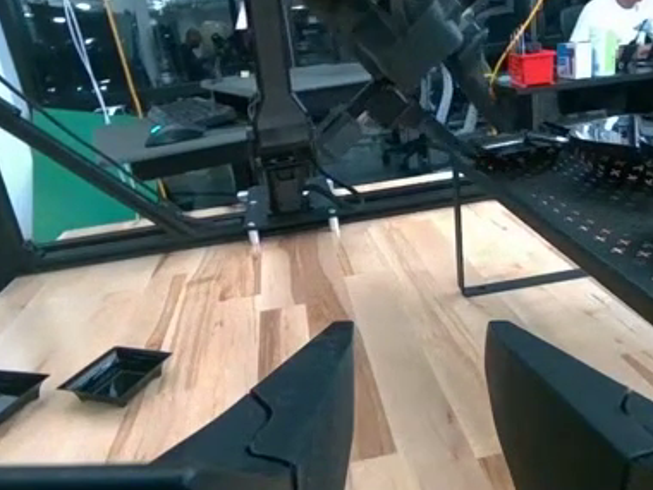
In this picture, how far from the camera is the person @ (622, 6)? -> around 247.0 centimetres
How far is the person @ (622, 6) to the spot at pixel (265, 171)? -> around 248.0 centimetres
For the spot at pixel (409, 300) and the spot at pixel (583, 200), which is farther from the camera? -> the spot at pixel (409, 300)
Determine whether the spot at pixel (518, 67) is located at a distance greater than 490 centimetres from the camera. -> no
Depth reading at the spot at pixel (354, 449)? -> around 34.7 centimetres
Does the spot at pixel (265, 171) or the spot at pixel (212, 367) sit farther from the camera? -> the spot at pixel (265, 171)
